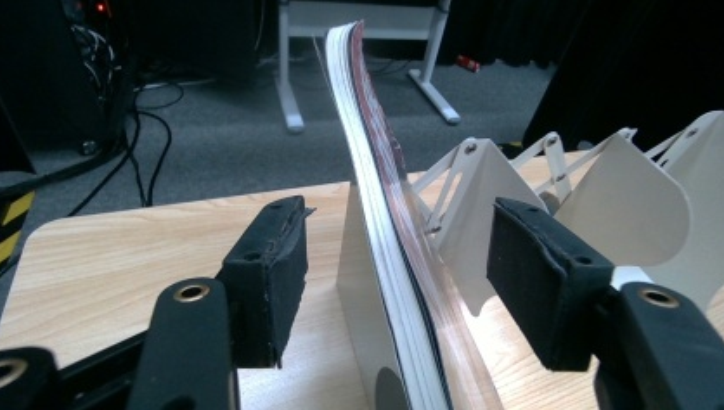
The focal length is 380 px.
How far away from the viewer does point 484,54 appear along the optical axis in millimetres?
2198

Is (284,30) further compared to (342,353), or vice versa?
(284,30)

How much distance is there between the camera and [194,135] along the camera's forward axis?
145.0 cm

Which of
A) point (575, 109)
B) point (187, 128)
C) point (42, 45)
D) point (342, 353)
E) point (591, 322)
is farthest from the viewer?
point (187, 128)

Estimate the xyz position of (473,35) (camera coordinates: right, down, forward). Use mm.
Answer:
(647, -985, 2170)

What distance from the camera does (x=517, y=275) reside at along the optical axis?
88mm

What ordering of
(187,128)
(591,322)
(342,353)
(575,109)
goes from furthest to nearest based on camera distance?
(187,128)
(575,109)
(342,353)
(591,322)

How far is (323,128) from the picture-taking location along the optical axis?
5.229ft

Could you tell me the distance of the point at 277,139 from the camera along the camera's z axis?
150.3 centimetres

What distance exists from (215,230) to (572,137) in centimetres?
141.1

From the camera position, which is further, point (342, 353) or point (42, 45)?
point (42, 45)

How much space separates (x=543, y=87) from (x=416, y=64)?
0.746m

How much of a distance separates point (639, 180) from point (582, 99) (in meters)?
1.212

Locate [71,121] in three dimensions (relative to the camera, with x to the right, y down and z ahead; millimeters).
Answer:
(-935, -268, 1201)

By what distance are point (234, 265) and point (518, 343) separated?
12.91 inches

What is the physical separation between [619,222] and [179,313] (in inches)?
14.29

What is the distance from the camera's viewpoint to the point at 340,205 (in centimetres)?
42.0

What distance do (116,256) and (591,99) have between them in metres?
1.448

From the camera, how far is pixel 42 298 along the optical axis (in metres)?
0.302

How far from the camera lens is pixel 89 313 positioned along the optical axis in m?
0.298

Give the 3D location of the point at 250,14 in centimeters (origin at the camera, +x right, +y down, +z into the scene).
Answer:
(-40.1, -68.3, 134.0)

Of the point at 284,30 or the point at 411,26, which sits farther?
the point at 411,26

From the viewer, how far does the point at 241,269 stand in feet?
0.229
